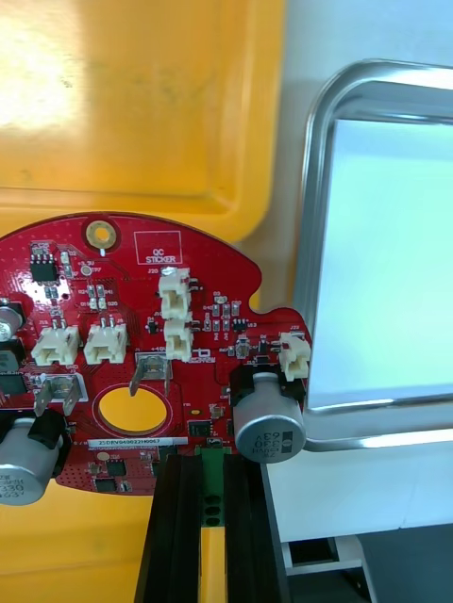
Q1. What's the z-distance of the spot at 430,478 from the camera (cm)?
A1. approximately 35.1 cm

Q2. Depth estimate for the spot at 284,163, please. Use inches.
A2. approximately 9.4 in

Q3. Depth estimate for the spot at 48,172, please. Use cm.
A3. approximately 21.7 cm

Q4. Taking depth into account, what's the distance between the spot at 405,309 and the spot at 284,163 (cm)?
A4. approximately 14.7 cm

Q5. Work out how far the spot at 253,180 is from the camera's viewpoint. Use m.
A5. approximately 0.172 m

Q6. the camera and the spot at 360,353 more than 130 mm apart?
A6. yes

